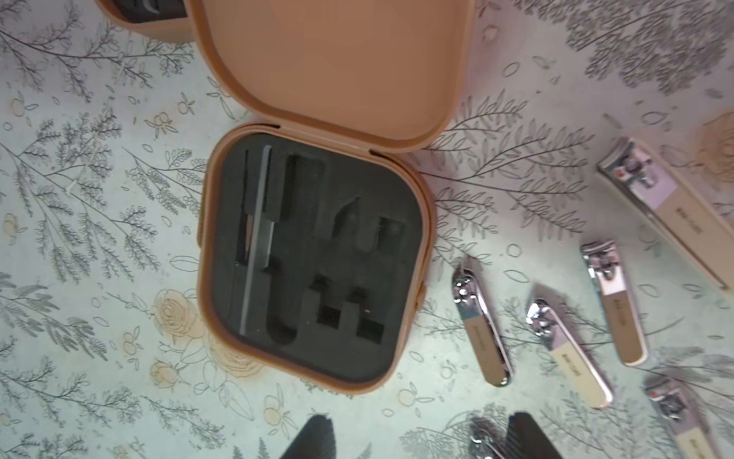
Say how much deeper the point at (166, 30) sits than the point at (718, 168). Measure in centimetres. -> About 5.0cm.
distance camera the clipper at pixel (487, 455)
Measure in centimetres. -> About 17.2cm.
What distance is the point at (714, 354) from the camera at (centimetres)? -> About 13.6cm.
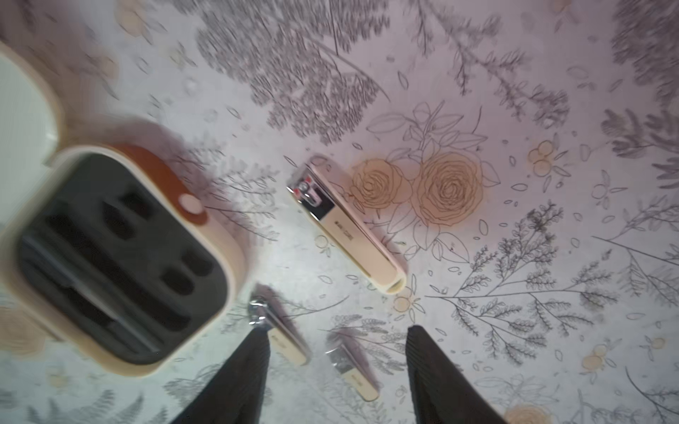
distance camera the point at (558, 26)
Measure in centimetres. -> About 11.7cm.
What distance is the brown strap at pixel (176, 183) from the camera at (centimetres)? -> About 12.8cm.
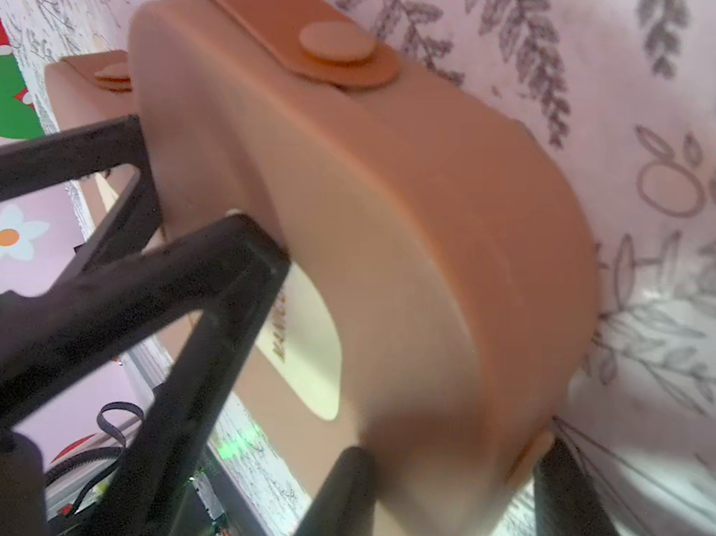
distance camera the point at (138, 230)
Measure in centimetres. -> About 15.1cm.
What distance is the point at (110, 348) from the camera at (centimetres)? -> About 8.4cm.
